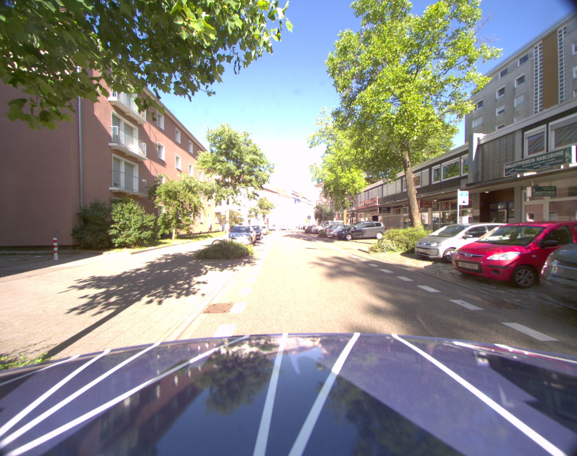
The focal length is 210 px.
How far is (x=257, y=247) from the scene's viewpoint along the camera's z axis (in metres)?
15.5

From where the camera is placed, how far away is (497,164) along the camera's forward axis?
13869mm

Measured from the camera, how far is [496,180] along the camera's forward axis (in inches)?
548

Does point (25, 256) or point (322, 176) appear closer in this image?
point (25, 256)

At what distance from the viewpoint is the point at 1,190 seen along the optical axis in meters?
10.5

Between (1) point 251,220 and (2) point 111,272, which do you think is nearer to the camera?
(2) point 111,272

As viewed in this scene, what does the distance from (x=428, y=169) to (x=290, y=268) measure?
63.3ft

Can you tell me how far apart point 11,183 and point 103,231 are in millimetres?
5174

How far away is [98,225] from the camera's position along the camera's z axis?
34.1 feet

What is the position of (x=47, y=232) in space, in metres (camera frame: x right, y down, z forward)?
(-12.30, 0.24, 10.62)

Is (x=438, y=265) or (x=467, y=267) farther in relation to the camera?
(x=438, y=265)

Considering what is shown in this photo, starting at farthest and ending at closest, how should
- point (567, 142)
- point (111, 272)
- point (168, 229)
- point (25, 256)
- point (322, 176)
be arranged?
point (322, 176), point (168, 229), point (567, 142), point (25, 256), point (111, 272)

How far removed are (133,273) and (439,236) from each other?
1211 centimetres

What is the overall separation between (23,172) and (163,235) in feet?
28.5

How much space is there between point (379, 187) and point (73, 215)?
31085mm

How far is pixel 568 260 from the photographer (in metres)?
3.56

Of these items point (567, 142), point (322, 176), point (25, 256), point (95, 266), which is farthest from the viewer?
point (322, 176)

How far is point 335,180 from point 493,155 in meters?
13.6

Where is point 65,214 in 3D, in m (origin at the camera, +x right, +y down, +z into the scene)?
(-11.36, -0.71, 10.62)

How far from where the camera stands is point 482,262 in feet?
18.0

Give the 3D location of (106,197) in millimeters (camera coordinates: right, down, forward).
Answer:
(-11225, -1899, 12921)

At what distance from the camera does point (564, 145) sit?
426 inches

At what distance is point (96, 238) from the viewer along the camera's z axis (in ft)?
33.9
